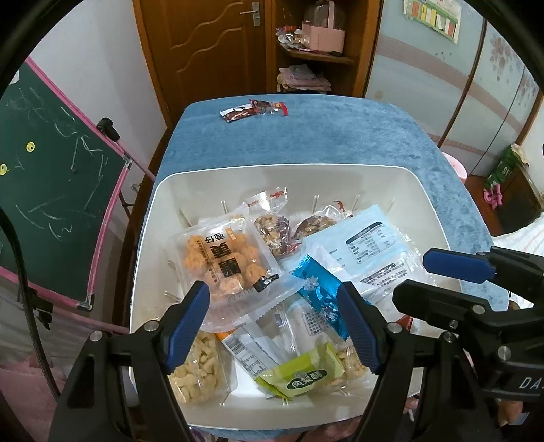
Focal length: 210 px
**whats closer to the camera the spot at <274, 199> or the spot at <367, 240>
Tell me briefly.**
The spot at <367, 240> is nearer.

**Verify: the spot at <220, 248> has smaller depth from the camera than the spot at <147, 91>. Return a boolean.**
true

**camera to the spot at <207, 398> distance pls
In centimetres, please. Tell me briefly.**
About 14.4 centimeters.

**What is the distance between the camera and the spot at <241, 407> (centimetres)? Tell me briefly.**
Looks like 16.0 centimeters.

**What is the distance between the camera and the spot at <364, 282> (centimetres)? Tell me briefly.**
Around 16.9 centimeters.

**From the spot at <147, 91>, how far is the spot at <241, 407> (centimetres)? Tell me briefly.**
It comes to 169.9 centimeters.

